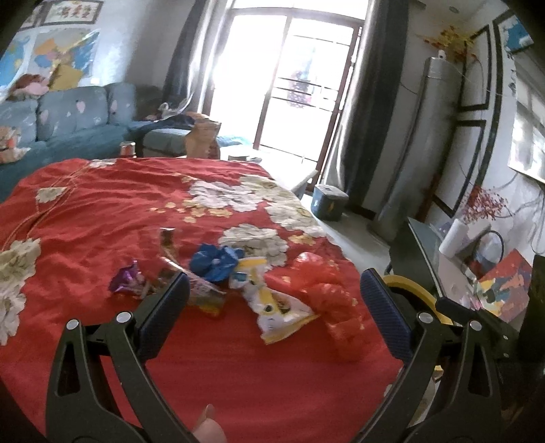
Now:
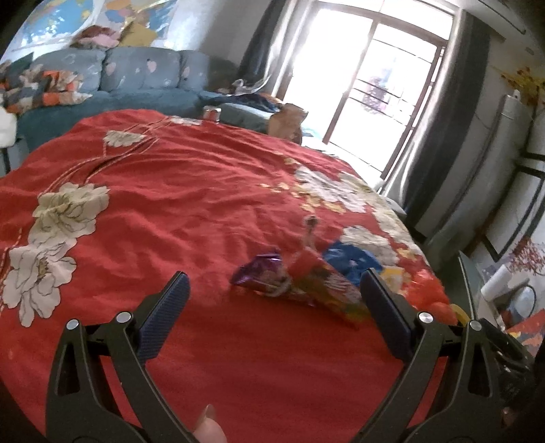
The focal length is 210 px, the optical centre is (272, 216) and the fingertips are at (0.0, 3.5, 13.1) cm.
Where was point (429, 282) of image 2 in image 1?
[307, 264]
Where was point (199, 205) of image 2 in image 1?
[98, 238]
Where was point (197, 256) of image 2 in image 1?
[92, 277]
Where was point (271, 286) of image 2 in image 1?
[138, 290]
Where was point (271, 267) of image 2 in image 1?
[133, 275]
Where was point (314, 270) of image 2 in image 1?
[163, 273]
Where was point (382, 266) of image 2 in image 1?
[239, 260]
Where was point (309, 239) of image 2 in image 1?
[169, 248]
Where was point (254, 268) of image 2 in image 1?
[124, 278]
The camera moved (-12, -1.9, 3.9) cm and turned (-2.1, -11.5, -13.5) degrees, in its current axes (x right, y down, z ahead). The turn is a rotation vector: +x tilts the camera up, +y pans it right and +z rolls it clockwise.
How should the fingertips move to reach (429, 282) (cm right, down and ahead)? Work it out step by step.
Match in image 1: (307, 264)
Lens distortion: too large to triangulate
Depth: about 19.8 cm
Right of the camera: about 19.6 cm
Down from the camera: about 8.1 cm
Offset = (right, down, depth) - fingertips = (19.6, 8.1, 19.8) - (0.0, 3.5, 13.1) = (19.6, 4.6, 6.7) cm
Is that point where the fingertips would close? no
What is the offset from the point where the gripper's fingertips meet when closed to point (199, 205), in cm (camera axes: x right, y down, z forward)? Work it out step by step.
Match in image 1: (98, 238)
Lens distortion: too large to triangulate
Depth: about 24.0 cm
Right of the camera: about -8.7 cm
Down from the camera: about -1.3 cm
Offset = (right, down, depth) - fingertips = (-8.7, -1.3, 24.0) - (0.0, 3.5, 13.1) = (-8.7, -4.8, 10.9) cm
Is that point where the fingertips would close? no
